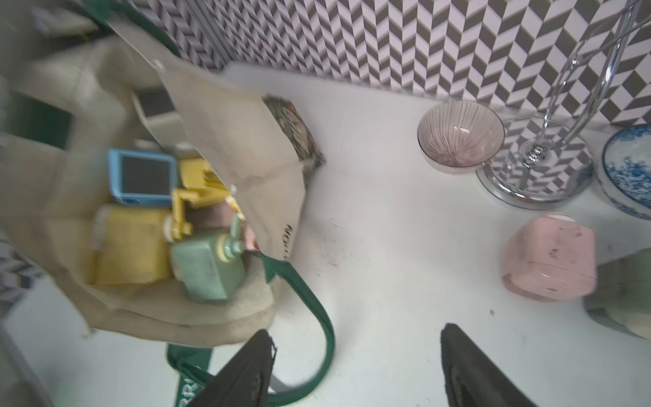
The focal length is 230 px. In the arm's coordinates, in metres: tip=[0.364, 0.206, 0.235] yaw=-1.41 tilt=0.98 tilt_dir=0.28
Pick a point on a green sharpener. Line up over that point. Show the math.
Green sharpener: at (206, 256)
Spot straight below the gripper: (365, 342)
Gap right in the picture ~ -0.192 m
Gap up in the picture ~ 0.088 m
Picture right, in the arm's axes = (cos(yaw), sin(yaw)) = (cos(-1.41), sin(-1.41)) = (0.160, -0.987)
Picture up, in the arm's axes = (-sin(yaw), cos(yaw)) = (0.987, 0.160)
Move = gap right * picture right + gap up * picture up = -0.192 * (0.160, -0.987) + 0.088 * (0.987, 0.160) = (0.056, 0.204) m
Target = tip + move = (0.364, 0.206) + (0.056, 0.204) = (0.420, 0.410) m
Length of the move = sqrt(0.056**2 + 0.204**2) = 0.212 m
Lined up before the move (within 0.02 m)? 0.212 >= 0.02, so no
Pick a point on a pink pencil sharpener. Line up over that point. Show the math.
Pink pencil sharpener: at (550, 263)
Spot straight below the gripper: (365, 342)
Gap right in the picture ~ 0.186 m
Gap up in the picture ~ 0.064 m
Picture right, in the arm's axes = (cos(yaw), sin(yaw)) = (cos(-1.41), sin(-1.41)) = (0.160, -0.987)
Picture up, in the arm's axes = (-sin(yaw), cos(yaw)) = (0.987, 0.160)
Move = gap right * picture right + gap up * picture up = 0.186 * (0.160, -0.987) + 0.064 * (0.987, 0.160) = (0.093, -0.173) m
Target = tip + move = (0.364, 0.206) + (0.093, -0.173) = (0.457, 0.033) m
Length of the move = sqrt(0.093**2 + (-0.173)**2) = 0.196 m
Lined up before the move (within 0.02 m)? 0.196 >= 0.02, so no
